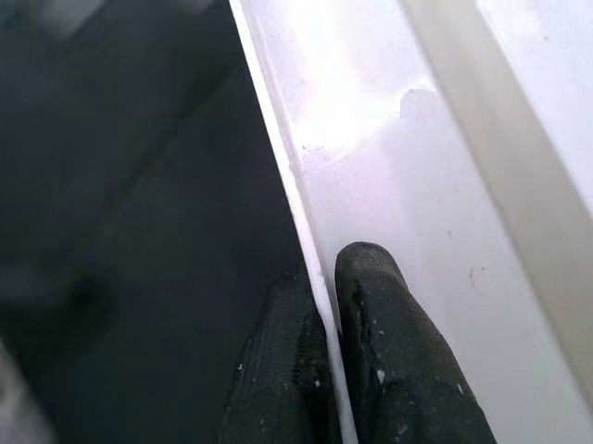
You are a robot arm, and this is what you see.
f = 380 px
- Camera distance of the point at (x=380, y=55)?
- 15.1 cm
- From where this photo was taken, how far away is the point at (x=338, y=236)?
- 12.8 cm
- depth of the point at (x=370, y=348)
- 6.1 cm
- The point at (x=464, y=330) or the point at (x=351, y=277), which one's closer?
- the point at (x=351, y=277)
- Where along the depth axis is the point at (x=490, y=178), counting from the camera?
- 13.0 cm
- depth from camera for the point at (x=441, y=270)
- 12.3 cm
